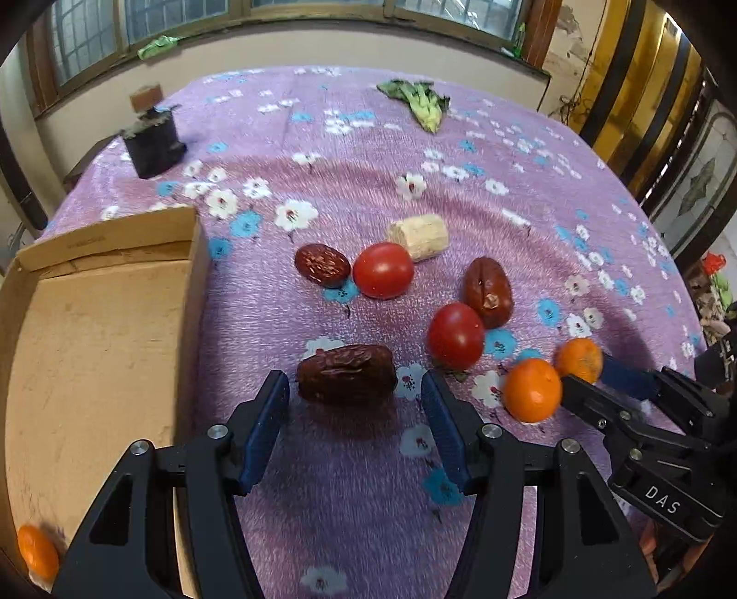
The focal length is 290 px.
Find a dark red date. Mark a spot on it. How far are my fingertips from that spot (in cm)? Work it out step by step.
Where the fingertips would meet: at (354, 376), depth ≈ 13.1 cm
Dark red date: at (349, 375), depth ≈ 11.4 cm
Forward = object depth − fingertip depth = 11.4 − 13.1 = -1.7 cm
Right of the fingertips ≈ -0.2 cm
Down from the fingertips ≈ -0.5 cm
Straight-line distance = √(forward² + right² + down²) = √((-1.7)² + (-0.2)² + (-0.5)²) = 1.8 cm
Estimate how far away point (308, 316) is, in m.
0.15
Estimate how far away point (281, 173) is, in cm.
20.2
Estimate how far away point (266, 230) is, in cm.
17.6
